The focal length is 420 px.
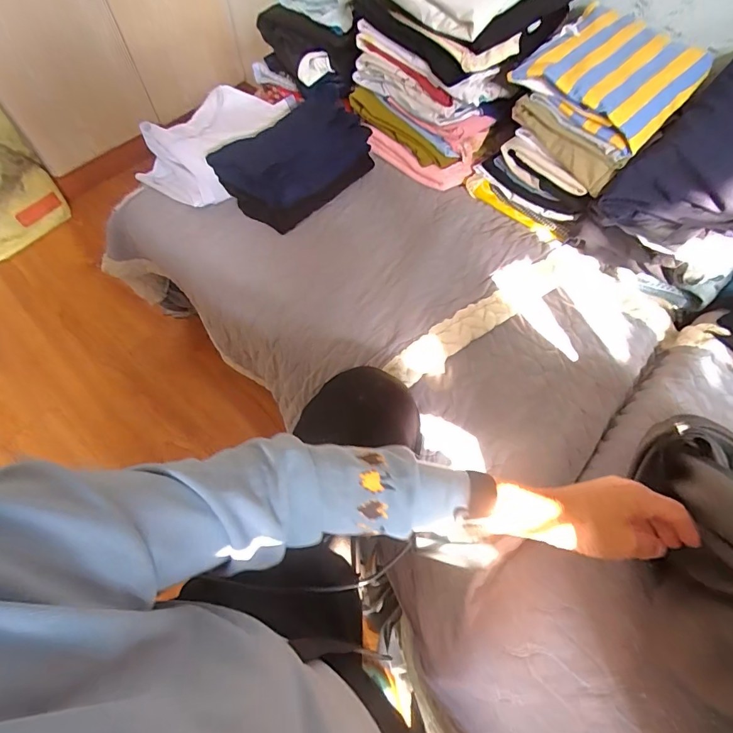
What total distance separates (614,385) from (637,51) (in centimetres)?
48.9

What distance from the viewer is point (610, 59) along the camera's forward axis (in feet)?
1.96

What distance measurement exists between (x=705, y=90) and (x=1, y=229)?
5.523 ft

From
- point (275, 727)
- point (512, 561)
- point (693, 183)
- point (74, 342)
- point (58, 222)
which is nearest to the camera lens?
point (275, 727)

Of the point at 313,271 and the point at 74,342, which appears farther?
the point at 74,342

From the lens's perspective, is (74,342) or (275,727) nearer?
(275,727)

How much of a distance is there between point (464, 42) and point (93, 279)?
115.4 centimetres

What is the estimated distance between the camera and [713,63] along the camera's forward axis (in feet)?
2.02

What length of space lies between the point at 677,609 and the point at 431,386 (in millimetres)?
323

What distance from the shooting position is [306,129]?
72.1 cm

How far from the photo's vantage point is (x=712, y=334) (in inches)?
22.24

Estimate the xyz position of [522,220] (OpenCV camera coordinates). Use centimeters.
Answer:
(26.2, -24.4, 70.8)

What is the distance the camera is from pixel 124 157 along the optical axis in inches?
51.65

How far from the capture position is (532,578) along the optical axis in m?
0.46

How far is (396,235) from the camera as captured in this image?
69.2 cm

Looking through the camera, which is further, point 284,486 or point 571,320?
point 571,320

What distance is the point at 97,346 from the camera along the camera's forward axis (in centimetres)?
111.8

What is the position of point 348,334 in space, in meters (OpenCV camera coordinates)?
(-0.025, -0.045, 0.595)

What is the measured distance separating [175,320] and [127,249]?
28.9 cm

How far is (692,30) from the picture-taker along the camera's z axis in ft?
2.14

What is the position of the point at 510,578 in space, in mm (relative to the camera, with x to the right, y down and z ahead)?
(158, 234, 465)

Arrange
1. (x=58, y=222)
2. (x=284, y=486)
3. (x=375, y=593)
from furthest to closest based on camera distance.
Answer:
(x=58, y=222) > (x=375, y=593) > (x=284, y=486)

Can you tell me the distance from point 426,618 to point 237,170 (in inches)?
27.48
